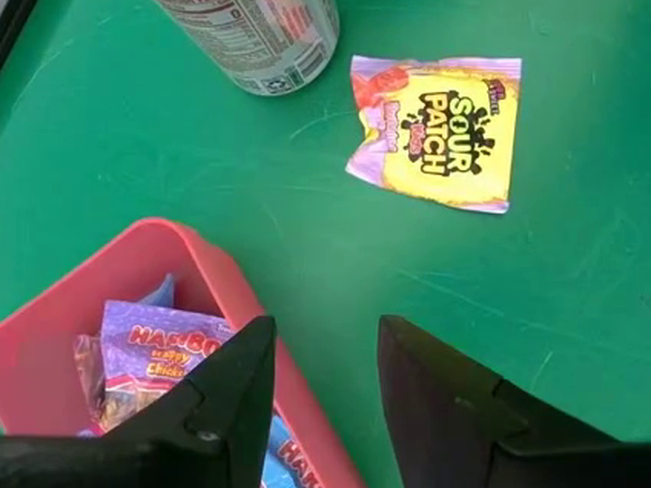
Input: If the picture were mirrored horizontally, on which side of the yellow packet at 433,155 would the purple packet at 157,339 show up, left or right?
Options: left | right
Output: right
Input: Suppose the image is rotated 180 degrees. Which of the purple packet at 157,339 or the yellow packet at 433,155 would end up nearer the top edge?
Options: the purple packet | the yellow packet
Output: the purple packet
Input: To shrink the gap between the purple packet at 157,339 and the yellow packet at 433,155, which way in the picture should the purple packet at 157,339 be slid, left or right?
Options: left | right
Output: right
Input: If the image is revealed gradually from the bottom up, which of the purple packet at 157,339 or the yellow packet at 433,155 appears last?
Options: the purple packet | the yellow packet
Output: the yellow packet
